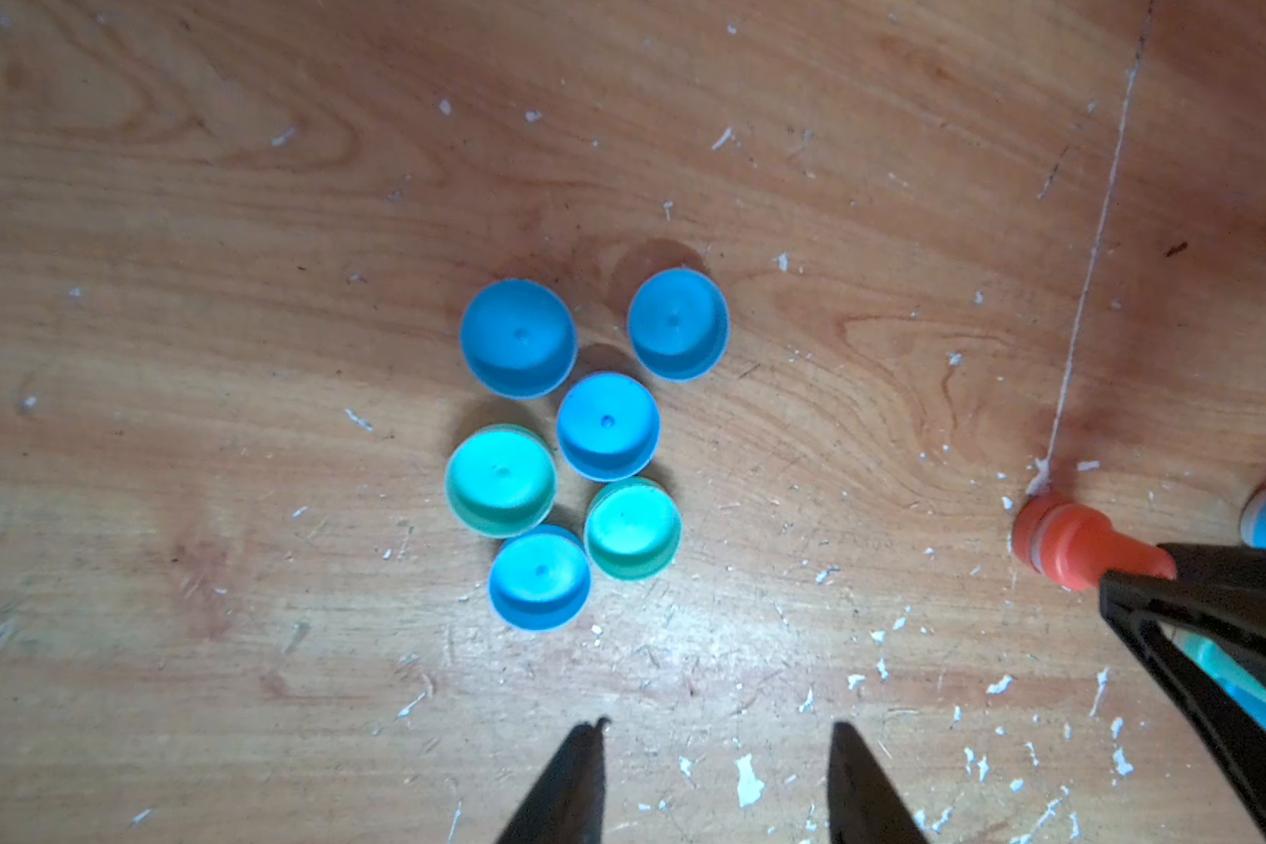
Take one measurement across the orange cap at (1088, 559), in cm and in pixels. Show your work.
Real size ≈ 2.4 cm
Edges: (1071, 588), (1111, 522)
Size in the image = √((1111 − 1071)² + (588 − 522)²) = 77 px
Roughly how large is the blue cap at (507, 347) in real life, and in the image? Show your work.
Real size ≈ 2.7 cm
Edges: (475, 375), (563, 302)
Size in the image = √((563 − 475)² + (375 − 302)²) = 114 px
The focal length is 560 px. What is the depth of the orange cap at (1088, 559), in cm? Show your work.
Distance from the camera = focal length × real size ÷ size in the image = 560 × 2.4 ÷ 77 = 17.5 cm
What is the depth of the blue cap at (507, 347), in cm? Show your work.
Distance from the camera = focal length × real size ÷ size in the image = 560 × 2.7 ÷ 114 = 13.3 cm
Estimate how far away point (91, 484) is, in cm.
12.3
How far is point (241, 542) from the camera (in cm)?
13.3
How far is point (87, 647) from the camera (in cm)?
13.0
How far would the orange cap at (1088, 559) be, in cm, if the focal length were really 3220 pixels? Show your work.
Distance from the camera = focal length × real size ÷ size in the image = 3220 × 2.4 ÷ 77 = 100.4 cm
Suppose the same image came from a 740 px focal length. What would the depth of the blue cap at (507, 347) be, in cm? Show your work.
Distance from the camera = focal length × real size ÷ size in the image = 740 × 2.7 ÷ 114 = 17.5 cm
